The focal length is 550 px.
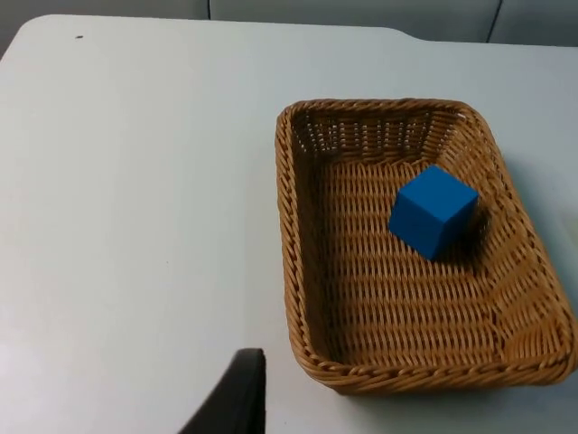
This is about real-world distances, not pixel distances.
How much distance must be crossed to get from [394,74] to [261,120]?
189mm

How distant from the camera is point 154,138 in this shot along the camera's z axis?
594 mm

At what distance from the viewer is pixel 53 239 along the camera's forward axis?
0.499m

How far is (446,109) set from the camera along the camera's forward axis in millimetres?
543

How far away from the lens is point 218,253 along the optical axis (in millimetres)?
495

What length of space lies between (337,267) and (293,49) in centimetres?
35.9

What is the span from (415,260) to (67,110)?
412mm

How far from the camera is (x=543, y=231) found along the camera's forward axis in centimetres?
52.9

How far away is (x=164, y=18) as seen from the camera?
81.3cm

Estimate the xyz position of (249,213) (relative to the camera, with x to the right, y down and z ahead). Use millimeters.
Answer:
(-41, -13, 528)

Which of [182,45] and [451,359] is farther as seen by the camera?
[182,45]

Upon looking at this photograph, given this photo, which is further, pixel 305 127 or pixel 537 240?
pixel 305 127

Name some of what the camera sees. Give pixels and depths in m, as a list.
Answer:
- blue cube (433,210): 0.452 m
- basket (289,244): 0.422 m

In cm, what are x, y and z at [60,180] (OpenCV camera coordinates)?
(-22.7, -4.6, 54.7)

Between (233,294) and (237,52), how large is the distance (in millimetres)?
369

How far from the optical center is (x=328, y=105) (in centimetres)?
53.6

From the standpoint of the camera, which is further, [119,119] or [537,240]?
[119,119]

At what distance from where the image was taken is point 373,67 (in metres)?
0.700
